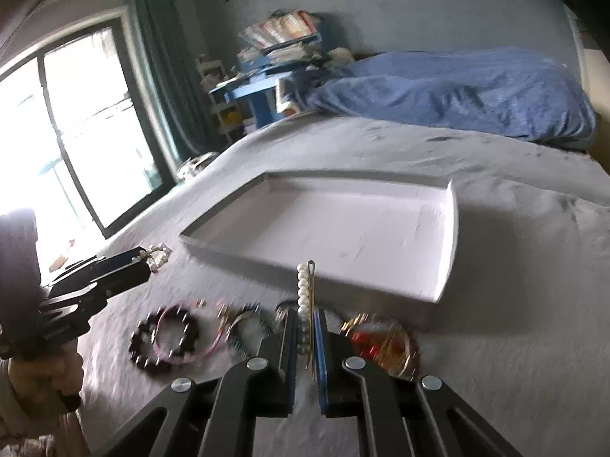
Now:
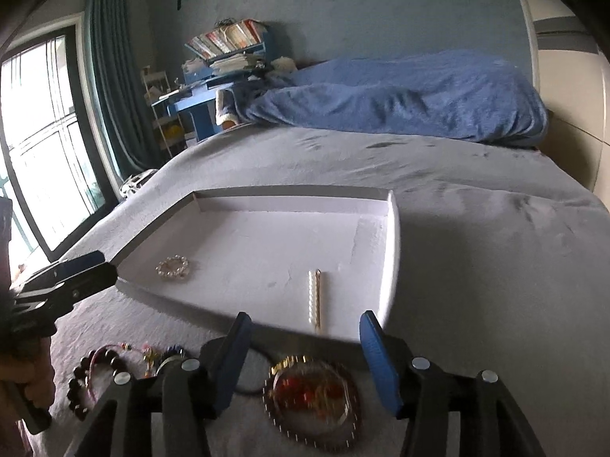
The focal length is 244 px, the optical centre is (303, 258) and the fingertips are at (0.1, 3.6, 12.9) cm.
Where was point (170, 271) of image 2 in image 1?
[247, 240]
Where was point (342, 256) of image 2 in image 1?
[407, 235]
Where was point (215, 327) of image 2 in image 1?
[290, 288]
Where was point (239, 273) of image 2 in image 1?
[313, 244]
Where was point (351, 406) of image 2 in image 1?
[411, 361]
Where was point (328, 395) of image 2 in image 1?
[392, 349]
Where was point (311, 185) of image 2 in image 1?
[377, 172]
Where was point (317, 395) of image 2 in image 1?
[382, 349]
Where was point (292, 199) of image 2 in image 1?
[359, 183]
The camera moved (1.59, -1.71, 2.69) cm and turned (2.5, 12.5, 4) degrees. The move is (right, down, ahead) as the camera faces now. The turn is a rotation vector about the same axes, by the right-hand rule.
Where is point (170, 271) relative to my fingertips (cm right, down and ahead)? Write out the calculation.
Match in image 1: (247, 240)
Lens distortion: too large to triangulate
Depth ≈ 24.1 cm
Right of the camera ≈ -14.6 cm
Down from the camera ≈ 1.5 cm
Offset = (right, down, depth) − fingertips = (-14.6, 1.5, 24.1) − (0.1, 3.6, 12.9) = (-14.7, -2.1, 11.2) cm
Between the fingers? no
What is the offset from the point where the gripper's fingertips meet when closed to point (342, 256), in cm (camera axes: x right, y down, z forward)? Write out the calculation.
Match in image 1: (407, 235)
Lens distortion: too large to triangulate
Depth ≈ 22.9 cm
Right of the camera = (x − centre x) × depth / focal length = (342 − 303) × 22.9 / 244 = 3.7 cm
Down from the camera = (y − centre y) × depth / focal length = (256 − 258) × 22.9 / 244 = -0.2 cm
Offset = (right, down, depth) − fingertips = (3.7, -0.2, 22.9) − (0.1, 3.6, 12.9) = (3.6, -3.8, 10.0) cm
Between the fingers? no
